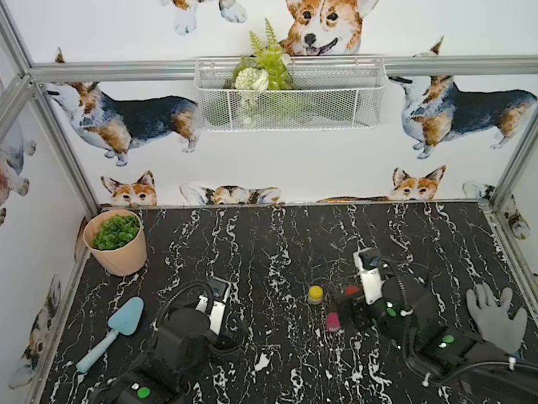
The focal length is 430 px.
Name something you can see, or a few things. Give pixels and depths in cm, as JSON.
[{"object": "green fern plant", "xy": [270, 68], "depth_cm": 84.1}, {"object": "beige pot with green plant", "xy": [115, 239], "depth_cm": 101.5}, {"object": "grey rubber glove", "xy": [502, 330], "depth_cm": 96.6}]
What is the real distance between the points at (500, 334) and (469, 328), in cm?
6.5
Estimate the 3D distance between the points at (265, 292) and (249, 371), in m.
0.208
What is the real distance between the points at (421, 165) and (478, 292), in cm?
38.5
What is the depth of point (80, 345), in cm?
96.7
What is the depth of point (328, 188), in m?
1.264
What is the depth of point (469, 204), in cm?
123.6
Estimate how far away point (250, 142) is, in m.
1.140
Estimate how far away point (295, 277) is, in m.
1.080
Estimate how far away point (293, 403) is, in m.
0.877
